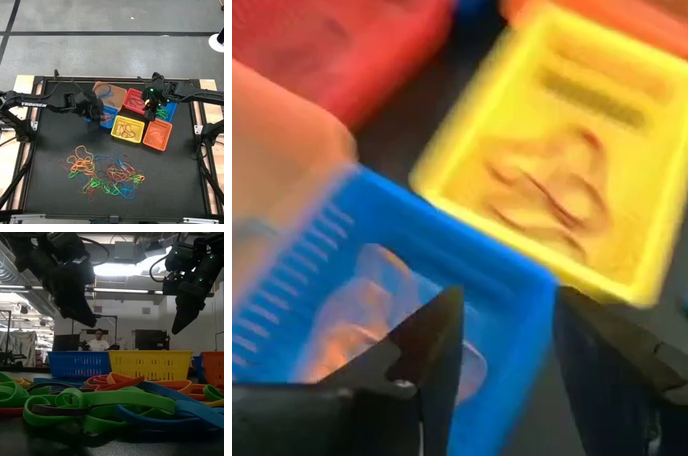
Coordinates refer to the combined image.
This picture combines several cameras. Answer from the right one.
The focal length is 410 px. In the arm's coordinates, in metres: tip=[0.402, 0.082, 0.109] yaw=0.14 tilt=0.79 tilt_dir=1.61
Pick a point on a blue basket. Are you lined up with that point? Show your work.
Blue basket: pixel (370, 292)
Going straight down, the gripper lands at: (461, 361)
Error right in the picture ≈ -0.049 m
Error up in the picture ≈ 0.034 m
Picture right, in the arm's axes = (cos(yaw), sin(yaw)) = (cos(0.14), sin(0.14)) = (0.990, 0.140)
Picture up, in the arm's axes = (-sin(yaw), cos(yaw)) = (-0.140, 0.990)
Move = error right × picture right + error up × picture up = -0.049 × (0.990, 0.140) + 0.034 × (-0.140, 0.990) = (-0.053, 0.027) m
New position = tip + move = (0.402, 0.082) + (-0.053, 0.027) = (0.349, 0.109) m
Length of the move = √((-0.053)² + 0.027²) = 0.059 m
Lined up (within 0.02 m)? 0.059 ≥ 0.02, so no
